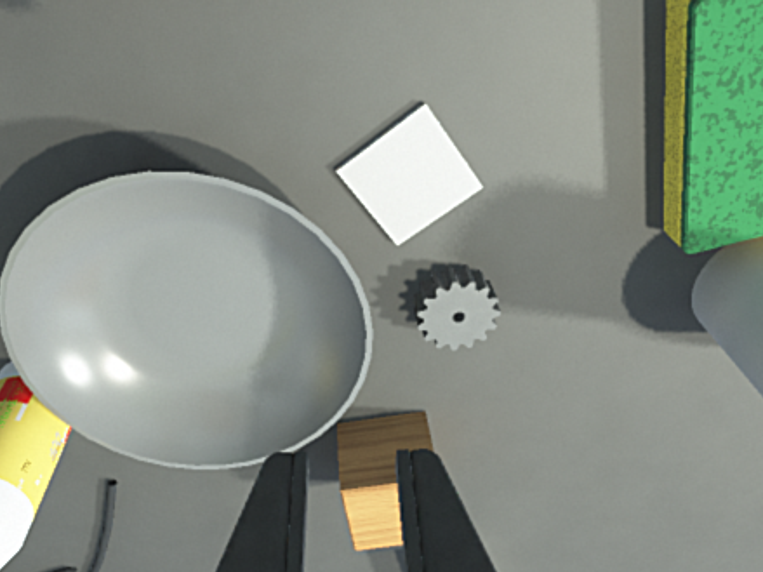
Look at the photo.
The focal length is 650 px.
1. Does the hand's line of travel pass the tile seen at (x=409, y=174) at a distance of 3 cm or less? Return JSON.
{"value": false}
2. Left or right: which way must the jaws travel to line up with the sponge seen at (x=727, y=120)? Return JSON.
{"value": "right"}
3. How long is a straight line from the fingertips to the bowl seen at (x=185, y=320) (cm)? Return JSON.
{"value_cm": 25.5}
4. Where does the block seen at (x=376, y=475) sit laterally compared with the fingertips (cm)? Return JSON. Positive means right.
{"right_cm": 1.7}
5. Is the gear less than 30 cm away from the gripper tips or not? Return JSON.
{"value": true}
